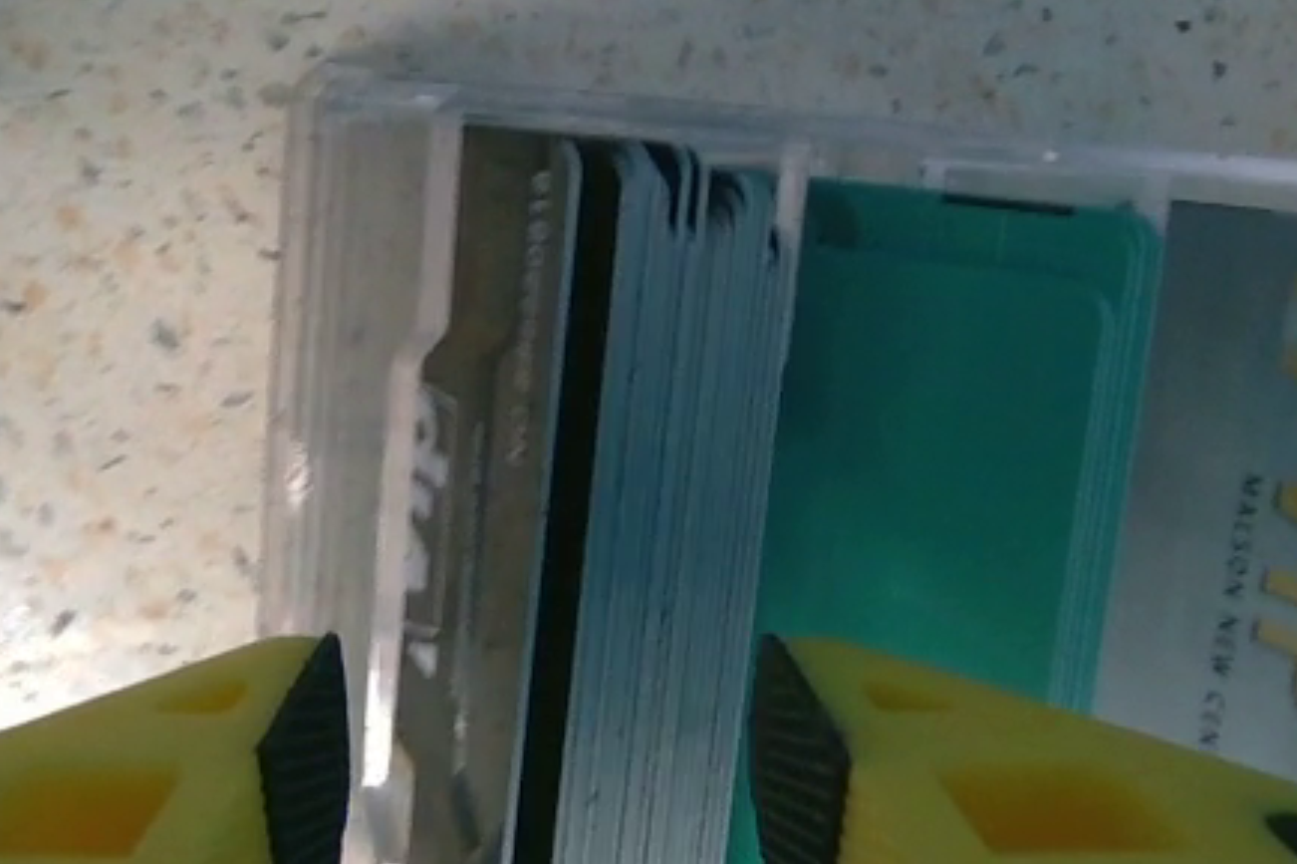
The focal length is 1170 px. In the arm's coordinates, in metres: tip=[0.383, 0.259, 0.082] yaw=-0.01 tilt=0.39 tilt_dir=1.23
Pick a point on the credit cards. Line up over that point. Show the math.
Credit cards: at (649, 518)
Where the gripper would land: (531, 630)
Error right in the picture ≈ 0.011 m
Error up in the picture ≈ 0.010 m
Picture right, in the arm's axes = (cos(yaw), sin(yaw)) = (cos(-0.01), sin(-0.01)) = (1.000, -0.010)
Picture up, in the arm's axes = (-sin(yaw), cos(yaw)) = (0.010, 1.000)
Move = error right × picture right + error up × picture up = 0.011 × (1.000, -0.010) + 0.010 × (0.010, 1.000) = (0.011, 0.010) m
New position = tip + move = (0.383, 0.259) + (0.011, 0.010) = (0.394, 0.269) m
Distance to move = √(0.011² + 0.010²) = 0.015 m
Lined up to begin with (within 0.02 m)? 0.015 < 0.02, so yes
